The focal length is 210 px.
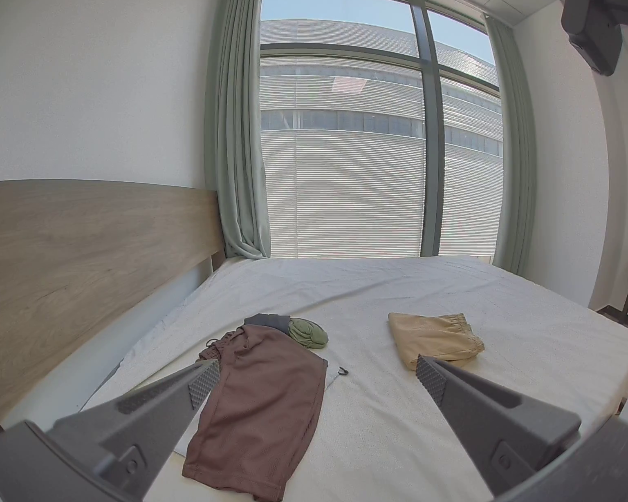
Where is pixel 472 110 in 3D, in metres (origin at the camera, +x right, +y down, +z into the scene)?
(1.425, -1.273, 1.423)

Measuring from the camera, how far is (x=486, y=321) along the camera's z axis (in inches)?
24.37

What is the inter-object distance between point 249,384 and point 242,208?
1.153m

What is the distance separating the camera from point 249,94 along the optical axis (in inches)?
45.91

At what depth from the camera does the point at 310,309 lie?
771 millimetres

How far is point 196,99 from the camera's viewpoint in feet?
3.308

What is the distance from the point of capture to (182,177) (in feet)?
3.038

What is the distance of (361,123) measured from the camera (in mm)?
1455

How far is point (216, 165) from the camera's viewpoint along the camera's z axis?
122.4 centimetres

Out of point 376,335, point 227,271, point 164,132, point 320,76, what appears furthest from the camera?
point 320,76

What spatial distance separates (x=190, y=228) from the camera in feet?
3.152

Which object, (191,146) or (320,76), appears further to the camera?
(320,76)

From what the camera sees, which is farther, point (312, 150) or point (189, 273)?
point (312, 150)

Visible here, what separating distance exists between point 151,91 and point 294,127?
1.003 metres

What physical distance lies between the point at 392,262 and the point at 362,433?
1206 mm

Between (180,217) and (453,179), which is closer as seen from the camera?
(180,217)

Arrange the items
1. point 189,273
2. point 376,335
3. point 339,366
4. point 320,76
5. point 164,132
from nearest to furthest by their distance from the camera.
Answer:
point 339,366 < point 376,335 < point 164,132 < point 189,273 < point 320,76

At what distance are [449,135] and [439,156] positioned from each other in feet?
0.903

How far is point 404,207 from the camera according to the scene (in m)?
1.631

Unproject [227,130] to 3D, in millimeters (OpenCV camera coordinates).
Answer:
(-546, -764, 1181)

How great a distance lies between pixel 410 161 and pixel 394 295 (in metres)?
1.211

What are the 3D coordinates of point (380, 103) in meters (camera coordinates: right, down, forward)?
(0.527, -1.166, 1.432)

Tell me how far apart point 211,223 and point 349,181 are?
101.0 centimetres
